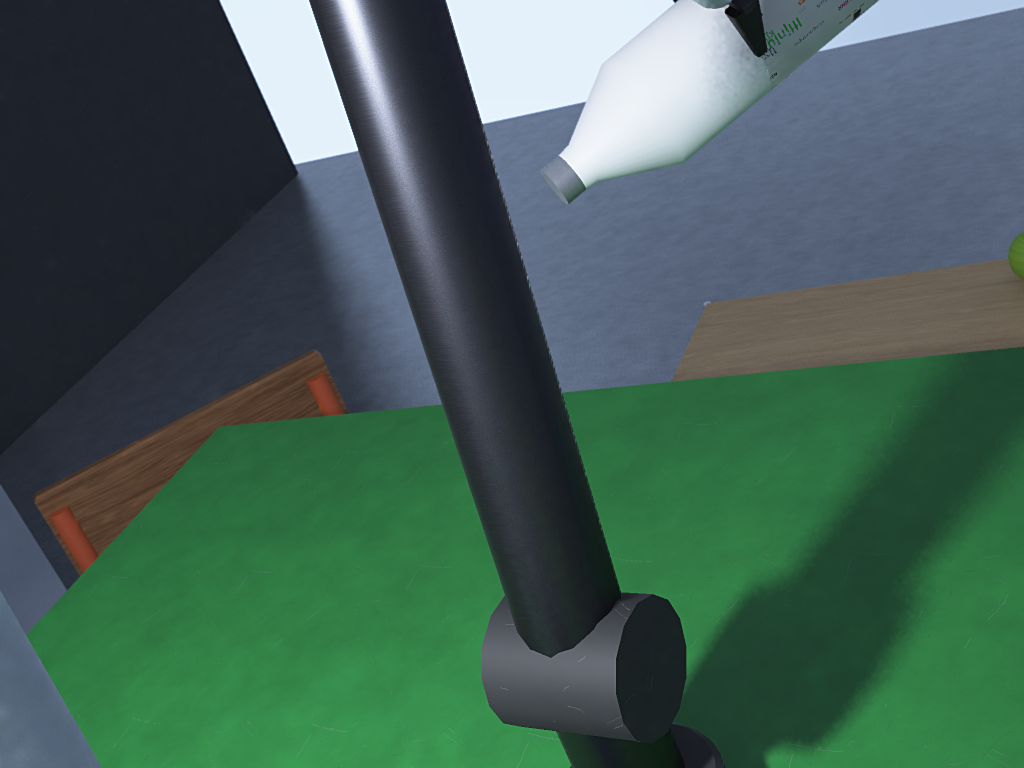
Is the surface at (127,475) more distant from the camera than 90 cm? (Y/N) Answer: Y
Report the depth value at the bottle at (687,86). (in cm) Answer: about 91.2 cm
How far off is the surface at (537,342) from whoever took this picture? (in cm) Answer: about 69.4 cm
